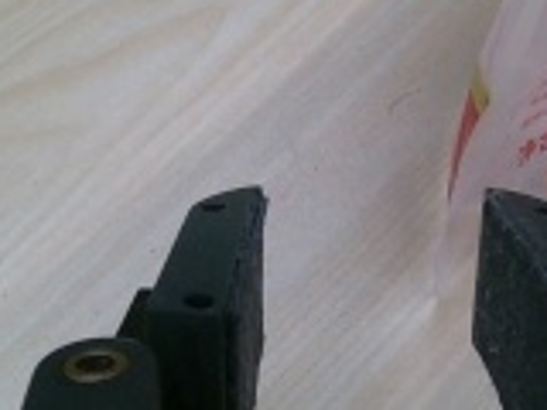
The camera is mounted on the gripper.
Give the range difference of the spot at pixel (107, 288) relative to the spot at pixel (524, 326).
0.083 metres.
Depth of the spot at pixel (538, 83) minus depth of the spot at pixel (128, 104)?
-0.075 metres.
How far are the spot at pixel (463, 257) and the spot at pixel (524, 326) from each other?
0.084 metres.
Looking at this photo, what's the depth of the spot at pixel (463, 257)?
0.173 metres.
